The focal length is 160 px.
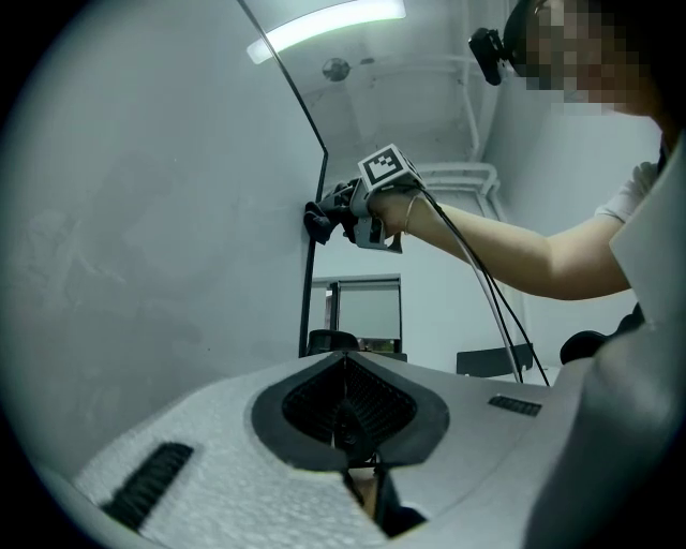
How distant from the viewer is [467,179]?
4.764 feet

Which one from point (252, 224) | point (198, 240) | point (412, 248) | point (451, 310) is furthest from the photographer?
point (412, 248)

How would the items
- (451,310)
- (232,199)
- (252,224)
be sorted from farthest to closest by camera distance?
(451,310) → (252,224) → (232,199)

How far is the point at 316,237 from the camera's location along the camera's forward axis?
32.2 cm

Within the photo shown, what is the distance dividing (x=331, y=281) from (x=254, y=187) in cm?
176.9

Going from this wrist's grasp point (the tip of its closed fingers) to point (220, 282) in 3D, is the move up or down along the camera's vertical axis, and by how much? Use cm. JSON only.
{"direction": "up", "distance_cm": 4.7}

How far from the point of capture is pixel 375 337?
1.665 meters

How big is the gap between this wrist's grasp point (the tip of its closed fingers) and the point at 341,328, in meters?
1.794

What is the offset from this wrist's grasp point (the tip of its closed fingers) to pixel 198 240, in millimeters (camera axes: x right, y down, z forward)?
(-135, -84, 3)

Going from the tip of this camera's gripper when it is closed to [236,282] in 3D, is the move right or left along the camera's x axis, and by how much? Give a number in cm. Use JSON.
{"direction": "left", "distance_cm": 12.1}

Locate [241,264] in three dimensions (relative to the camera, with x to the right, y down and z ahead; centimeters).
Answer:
(-11.1, -1.2, 16.1)

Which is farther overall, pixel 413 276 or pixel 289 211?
pixel 413 276

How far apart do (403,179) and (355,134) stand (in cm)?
239.1

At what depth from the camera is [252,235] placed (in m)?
0.177

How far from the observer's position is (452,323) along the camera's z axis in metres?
1.375

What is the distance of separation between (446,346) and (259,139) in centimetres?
182.2

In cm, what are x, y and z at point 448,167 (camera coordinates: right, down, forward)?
(114.7, -117.4, 138.5)

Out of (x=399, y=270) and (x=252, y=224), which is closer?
(x=252, y=224)

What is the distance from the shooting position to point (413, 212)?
22.6cm

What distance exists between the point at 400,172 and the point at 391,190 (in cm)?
3.4

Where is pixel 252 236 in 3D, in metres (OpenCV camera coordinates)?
(-0.108, -0.047, 0.177)

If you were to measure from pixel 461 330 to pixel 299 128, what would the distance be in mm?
1840

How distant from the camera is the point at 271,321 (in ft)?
0.663

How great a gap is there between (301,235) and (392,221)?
0.163m

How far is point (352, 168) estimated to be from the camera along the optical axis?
6.044ft

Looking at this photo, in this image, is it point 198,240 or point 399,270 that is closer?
point 198,240

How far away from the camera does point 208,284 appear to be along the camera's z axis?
0.122 metres
